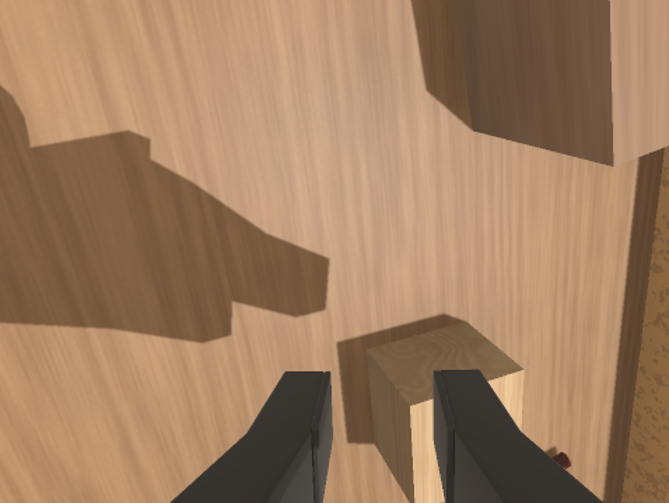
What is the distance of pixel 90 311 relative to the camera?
13.2cm

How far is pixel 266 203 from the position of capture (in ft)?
0.447

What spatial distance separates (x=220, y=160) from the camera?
0.424ft

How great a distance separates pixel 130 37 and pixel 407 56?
0.063 m

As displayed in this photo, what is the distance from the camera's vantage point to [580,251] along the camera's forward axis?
0.574 feet

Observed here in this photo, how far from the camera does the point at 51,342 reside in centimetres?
13.1

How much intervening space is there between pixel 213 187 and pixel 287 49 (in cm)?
3.6

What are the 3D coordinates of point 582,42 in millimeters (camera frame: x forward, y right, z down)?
(99, 46, -39)

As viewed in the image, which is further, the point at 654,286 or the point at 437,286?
the point at 654,286

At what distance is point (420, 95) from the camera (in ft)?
0.458

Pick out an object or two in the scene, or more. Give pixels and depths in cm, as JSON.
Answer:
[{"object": "block", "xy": [412, 400], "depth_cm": 13.6}, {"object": "cube", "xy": [627, 28], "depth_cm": 9.3}]

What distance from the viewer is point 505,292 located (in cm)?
17.0

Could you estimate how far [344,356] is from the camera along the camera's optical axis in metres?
0.159

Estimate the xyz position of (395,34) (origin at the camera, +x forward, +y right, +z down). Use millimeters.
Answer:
(132, 15, -53)

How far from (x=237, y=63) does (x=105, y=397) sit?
0.087 metres

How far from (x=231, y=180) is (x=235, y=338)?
42 mm
